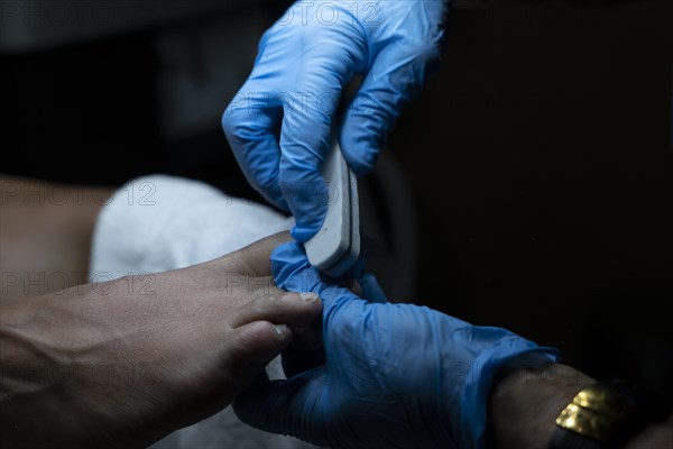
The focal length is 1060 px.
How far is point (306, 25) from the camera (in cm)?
55.8
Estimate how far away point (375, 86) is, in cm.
54.7
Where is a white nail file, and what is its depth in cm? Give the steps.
Position in the image: (338, 219)
Edge pixels: (332, 276), (338, 143)
Span in pixels = √((338 − 332)² + (276 − 143)²) = 133 px
True span ≈ 6.2 cm
Distance from the camera = focal length × true span / span in pixels = 1060 × 6.2 / 133 = 49.4 cm
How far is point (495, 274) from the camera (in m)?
0.609
